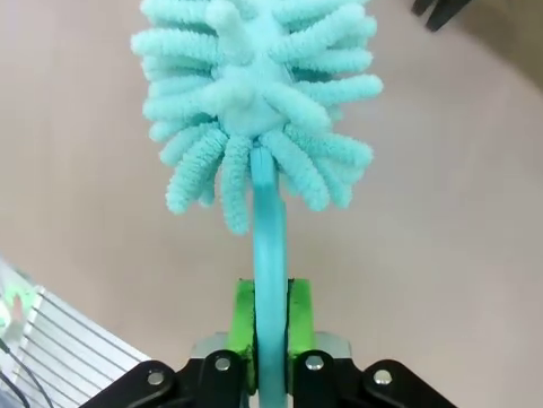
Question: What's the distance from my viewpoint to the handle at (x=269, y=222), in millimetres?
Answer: Somewhere near 111 millimetres.

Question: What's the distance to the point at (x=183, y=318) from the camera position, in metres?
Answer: 0.388 metres, roughly.

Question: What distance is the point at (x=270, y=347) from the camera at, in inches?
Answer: 4.6 inches.

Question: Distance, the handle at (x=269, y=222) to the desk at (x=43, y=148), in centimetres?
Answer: Roughly 36.2 centimetres in a straight line.

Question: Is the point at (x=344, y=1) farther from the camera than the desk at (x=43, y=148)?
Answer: Nope

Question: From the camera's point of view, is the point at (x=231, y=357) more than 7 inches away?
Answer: Nope

